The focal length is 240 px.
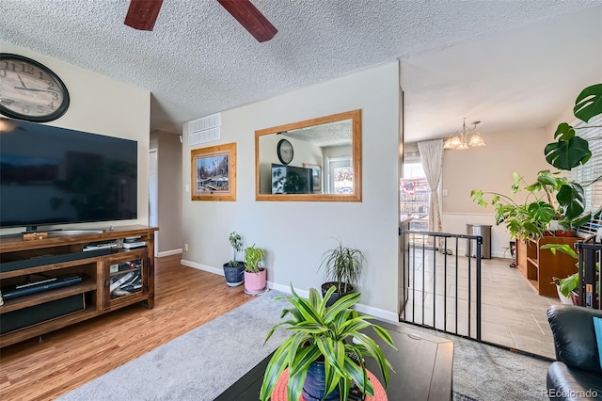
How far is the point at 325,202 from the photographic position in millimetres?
2793

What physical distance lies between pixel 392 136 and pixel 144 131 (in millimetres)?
2997

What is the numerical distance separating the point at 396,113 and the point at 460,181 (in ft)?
12.2

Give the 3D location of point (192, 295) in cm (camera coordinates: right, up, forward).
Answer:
(-135, -118, 294)

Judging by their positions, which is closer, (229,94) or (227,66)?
(227,66)

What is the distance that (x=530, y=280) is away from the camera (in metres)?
3.34

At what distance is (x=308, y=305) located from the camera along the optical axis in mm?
918

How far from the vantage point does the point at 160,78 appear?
2738 mm

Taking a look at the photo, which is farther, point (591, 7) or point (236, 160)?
point (236, 160)

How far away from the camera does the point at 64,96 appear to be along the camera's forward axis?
238cm

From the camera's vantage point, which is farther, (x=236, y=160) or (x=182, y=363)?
(x=236, y=160)

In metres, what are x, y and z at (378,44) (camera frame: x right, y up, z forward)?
(0.69, 1.38, 2.09)

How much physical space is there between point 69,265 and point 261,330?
5.75ft

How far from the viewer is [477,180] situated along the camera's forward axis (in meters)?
4.92

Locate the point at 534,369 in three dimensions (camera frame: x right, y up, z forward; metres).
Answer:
(1.63, -1.18, 1.65)

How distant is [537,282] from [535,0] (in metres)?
3.33

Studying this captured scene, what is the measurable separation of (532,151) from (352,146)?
4.25 m

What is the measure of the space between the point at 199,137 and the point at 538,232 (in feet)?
15.7

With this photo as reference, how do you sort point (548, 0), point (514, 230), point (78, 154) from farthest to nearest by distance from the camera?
point (514, 230)
point (78, 154)
point (548, 0)

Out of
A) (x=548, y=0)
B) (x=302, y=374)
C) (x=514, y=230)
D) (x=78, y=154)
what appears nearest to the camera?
(x=302, y=374)

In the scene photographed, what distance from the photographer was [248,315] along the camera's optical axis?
2420mm

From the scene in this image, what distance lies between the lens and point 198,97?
10.6 ft

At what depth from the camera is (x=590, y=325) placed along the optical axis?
1.19 m
